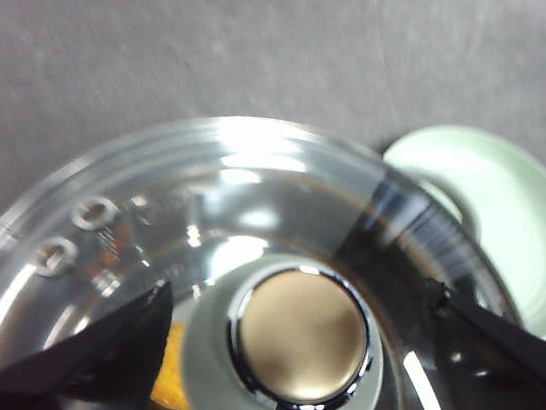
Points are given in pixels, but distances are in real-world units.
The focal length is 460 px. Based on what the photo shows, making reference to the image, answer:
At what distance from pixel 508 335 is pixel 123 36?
0.44m

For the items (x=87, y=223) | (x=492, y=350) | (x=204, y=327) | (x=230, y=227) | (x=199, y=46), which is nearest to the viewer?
(x=492, y=350)

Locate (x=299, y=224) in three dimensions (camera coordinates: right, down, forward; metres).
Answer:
(0.015, 0.011, 0.261)

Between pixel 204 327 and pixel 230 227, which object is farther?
pixel 230 227

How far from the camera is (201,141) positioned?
0.24 m

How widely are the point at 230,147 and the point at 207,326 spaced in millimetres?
115

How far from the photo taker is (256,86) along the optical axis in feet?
1.44

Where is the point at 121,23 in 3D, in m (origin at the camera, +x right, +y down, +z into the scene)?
(-0.144, -0.173, 0.449)

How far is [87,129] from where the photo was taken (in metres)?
0.39

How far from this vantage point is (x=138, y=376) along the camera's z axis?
109 millimetres

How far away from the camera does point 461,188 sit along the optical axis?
1.362 feet

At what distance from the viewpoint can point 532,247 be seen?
0.40 m

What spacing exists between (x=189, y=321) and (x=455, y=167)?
33.9 cm

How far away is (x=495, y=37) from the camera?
0.54 metres

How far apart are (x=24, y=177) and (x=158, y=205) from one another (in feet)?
0.59

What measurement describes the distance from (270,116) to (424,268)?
0.23 metres

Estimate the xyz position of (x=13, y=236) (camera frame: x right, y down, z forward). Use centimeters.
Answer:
(-10.5, 1.3, 19.4)

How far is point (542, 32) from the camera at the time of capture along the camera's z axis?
0.56m

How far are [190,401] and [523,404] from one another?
0.328ft

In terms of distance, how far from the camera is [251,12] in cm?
48.9

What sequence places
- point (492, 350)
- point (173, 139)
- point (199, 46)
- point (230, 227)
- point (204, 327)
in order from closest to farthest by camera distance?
point (492, 350) < point (204, 327) < point (173, 139) < point (230, 227) < point (199, 46)

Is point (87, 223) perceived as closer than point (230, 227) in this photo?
Yes

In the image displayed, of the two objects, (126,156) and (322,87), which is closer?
(126,156)
